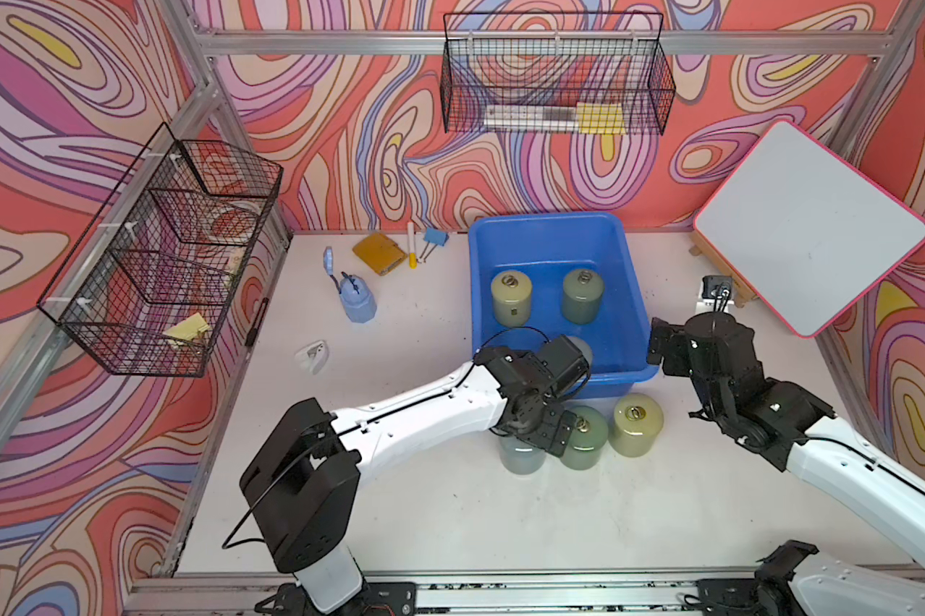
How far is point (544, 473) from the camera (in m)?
0.88
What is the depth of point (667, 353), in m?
0.71
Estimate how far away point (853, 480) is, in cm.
48.3
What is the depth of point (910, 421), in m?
0.90
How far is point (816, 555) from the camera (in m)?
0.65
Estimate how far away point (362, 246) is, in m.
1.19
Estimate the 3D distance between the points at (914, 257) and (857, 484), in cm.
56.9
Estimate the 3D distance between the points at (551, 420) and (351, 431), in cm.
34.9
